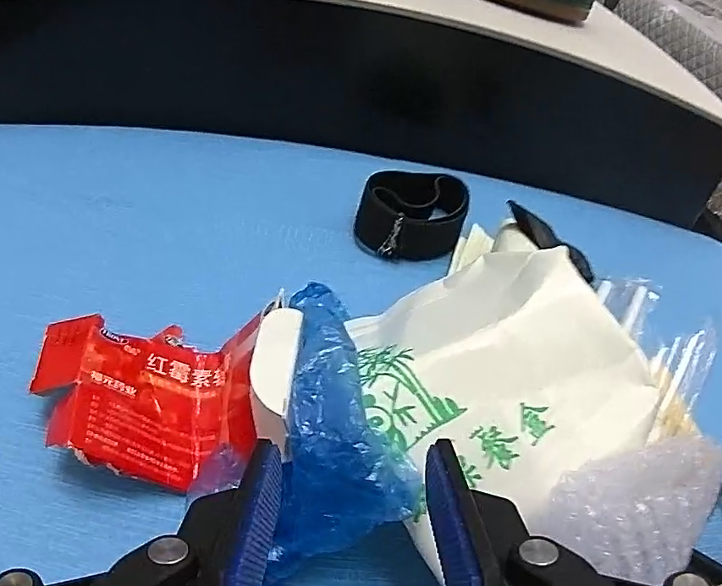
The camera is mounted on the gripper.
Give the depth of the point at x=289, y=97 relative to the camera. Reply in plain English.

It's roughly 0.300 meters from the lens.

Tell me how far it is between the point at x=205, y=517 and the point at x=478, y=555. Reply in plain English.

0.050 meters

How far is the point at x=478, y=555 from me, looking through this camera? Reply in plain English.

It's 0.076 meters away.

